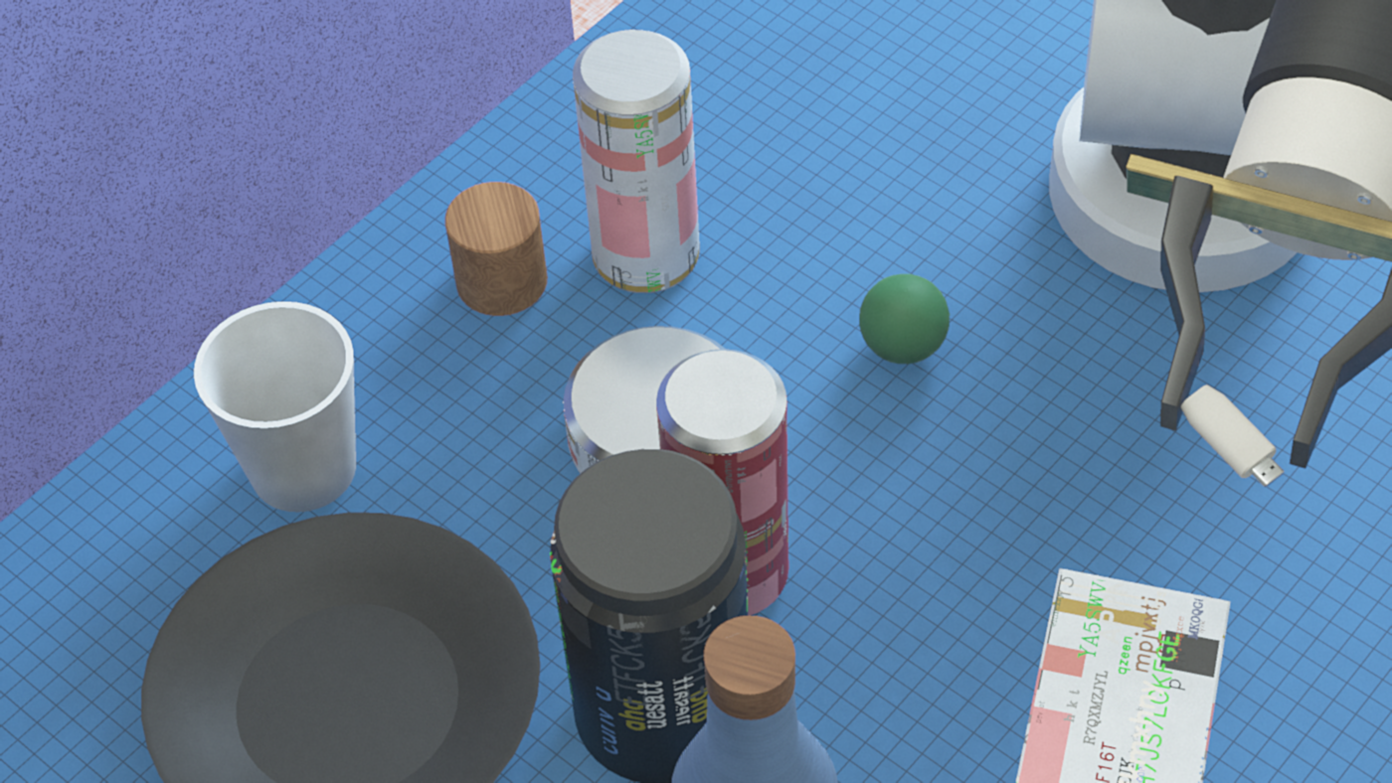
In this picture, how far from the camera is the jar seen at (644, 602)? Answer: 92.6cm
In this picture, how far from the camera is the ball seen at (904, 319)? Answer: 113.9cm
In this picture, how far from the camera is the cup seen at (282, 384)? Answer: 113.6cm
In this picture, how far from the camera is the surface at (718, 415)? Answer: 99.0cm
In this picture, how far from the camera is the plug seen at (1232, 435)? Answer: 78.7cm
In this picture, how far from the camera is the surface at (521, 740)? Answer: 103.1cm
